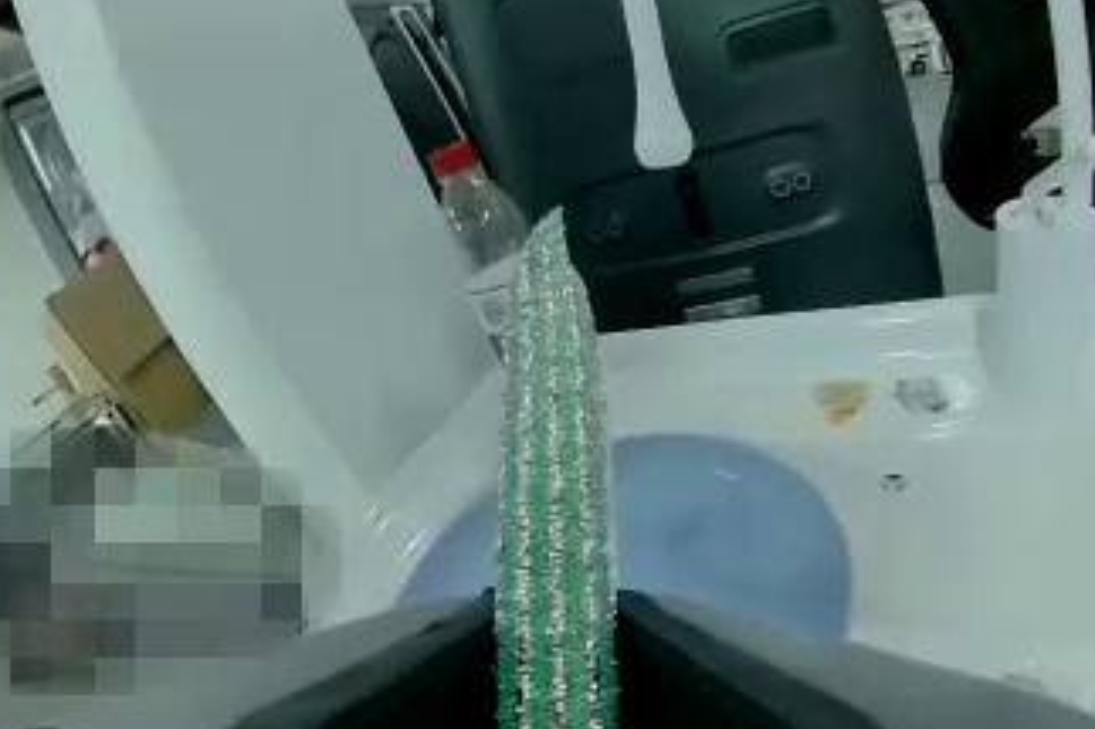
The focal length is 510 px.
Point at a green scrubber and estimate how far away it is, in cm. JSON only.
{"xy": [547, 486], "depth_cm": 9.9}
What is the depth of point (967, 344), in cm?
28.6
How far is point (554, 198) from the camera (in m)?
0.655
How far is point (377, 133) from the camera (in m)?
0.470
